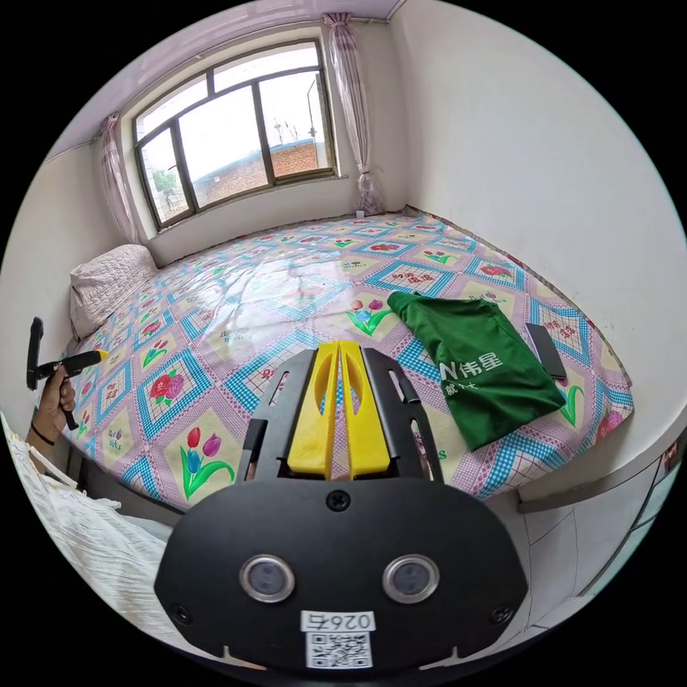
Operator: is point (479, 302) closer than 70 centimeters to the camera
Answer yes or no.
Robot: yes
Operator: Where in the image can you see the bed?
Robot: (286, 285)
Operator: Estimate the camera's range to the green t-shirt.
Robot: 37.0 centimeters from the camera.
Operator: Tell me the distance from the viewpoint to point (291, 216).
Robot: Roughly 171.4 centimeters from the viewpoint.
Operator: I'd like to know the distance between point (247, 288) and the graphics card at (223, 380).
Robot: I'd need a view that shows the graphics card, and this one doesn't.
